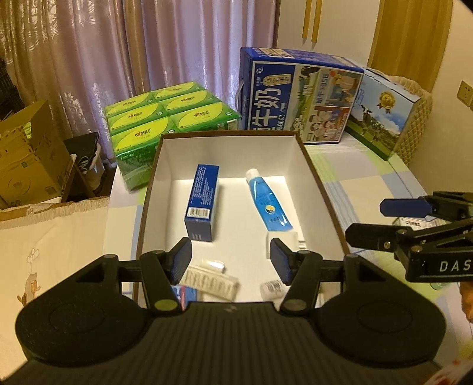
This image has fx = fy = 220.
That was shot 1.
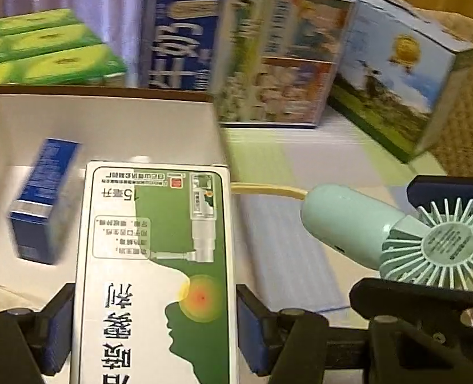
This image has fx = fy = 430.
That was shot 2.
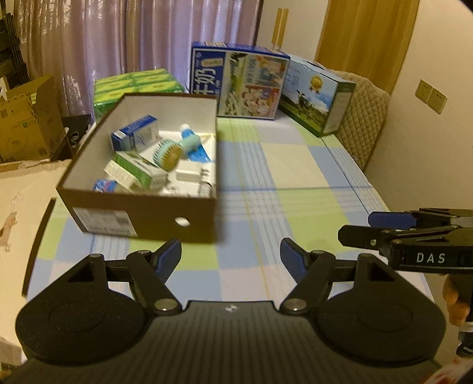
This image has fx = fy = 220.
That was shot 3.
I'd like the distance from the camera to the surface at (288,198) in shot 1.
43.4 centimeters.

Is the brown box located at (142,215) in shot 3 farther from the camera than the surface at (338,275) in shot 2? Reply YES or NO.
NO.

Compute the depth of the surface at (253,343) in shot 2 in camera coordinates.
12.3 centimeters.

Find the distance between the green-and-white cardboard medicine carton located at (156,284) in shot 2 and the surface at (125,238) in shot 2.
2.0 centimeters.

